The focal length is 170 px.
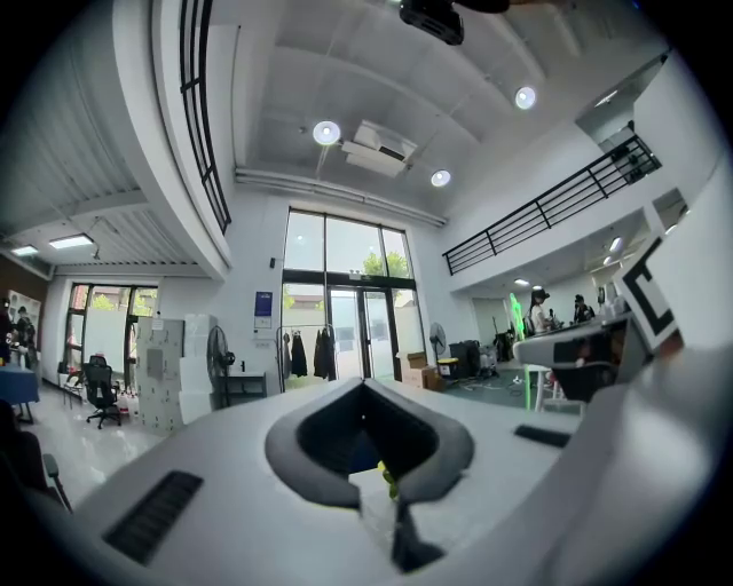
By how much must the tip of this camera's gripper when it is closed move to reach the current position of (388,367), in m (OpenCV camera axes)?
(0.545, 1.669, 3.668)

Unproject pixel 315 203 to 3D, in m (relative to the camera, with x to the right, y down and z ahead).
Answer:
(-1.200, -2.207, 3.863)

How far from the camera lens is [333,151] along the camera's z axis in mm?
3555

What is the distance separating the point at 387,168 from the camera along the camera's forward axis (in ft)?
12.089

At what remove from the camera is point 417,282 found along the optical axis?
475.5 centimetres

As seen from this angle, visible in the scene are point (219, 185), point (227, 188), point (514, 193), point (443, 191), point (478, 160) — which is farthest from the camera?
point (443, 191)

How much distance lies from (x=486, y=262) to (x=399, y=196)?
3.274 metres

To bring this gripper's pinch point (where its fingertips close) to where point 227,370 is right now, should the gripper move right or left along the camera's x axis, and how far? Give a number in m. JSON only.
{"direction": "left", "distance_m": 1.587}

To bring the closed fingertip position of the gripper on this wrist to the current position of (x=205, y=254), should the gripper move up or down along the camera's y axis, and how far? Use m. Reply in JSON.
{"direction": "up", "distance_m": 0.569}

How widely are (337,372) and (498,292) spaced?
6626 mm

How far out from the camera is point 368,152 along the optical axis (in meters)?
3.212

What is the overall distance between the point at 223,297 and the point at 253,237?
1295 millimetres

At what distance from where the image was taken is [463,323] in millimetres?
4934

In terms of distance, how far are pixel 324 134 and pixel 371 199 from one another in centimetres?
200.2

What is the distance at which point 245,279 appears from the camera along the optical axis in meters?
2.749

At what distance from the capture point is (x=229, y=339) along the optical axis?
237.5 centimetres

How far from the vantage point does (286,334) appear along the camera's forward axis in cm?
274.3

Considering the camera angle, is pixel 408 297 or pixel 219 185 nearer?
pixel 219 185

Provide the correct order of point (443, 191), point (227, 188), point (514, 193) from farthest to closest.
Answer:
1. point (443, 191)
2. point (514, 193)
3. point (227, 188)

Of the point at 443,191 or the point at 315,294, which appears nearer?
the point at 315,294

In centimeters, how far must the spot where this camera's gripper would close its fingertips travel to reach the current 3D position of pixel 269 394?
321.1

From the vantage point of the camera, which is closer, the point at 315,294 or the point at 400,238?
the point at 315,294

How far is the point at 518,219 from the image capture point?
3183 millimetres

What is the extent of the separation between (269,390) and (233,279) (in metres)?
2.021

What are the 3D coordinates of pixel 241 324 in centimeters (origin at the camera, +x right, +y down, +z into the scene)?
(-207.6, 52.5, 252.7)

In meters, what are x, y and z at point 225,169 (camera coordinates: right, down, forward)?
(-2.583, -2.290, 2.265)

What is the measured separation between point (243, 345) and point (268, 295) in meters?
0.951
